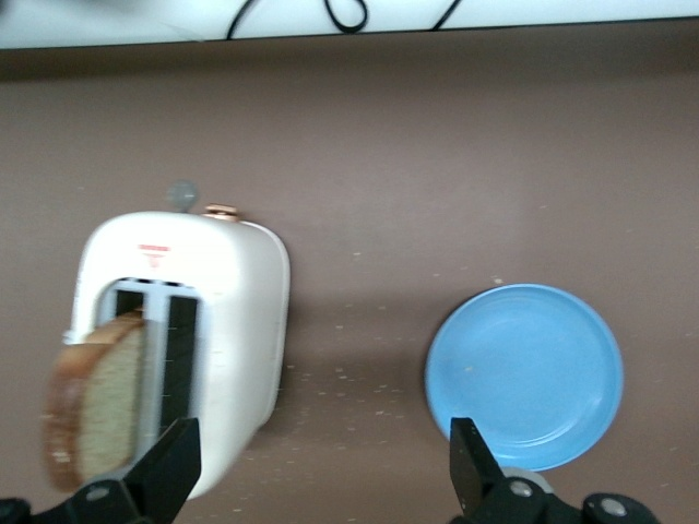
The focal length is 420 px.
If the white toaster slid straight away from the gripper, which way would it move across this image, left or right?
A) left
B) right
A
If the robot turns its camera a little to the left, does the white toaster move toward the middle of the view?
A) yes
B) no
A
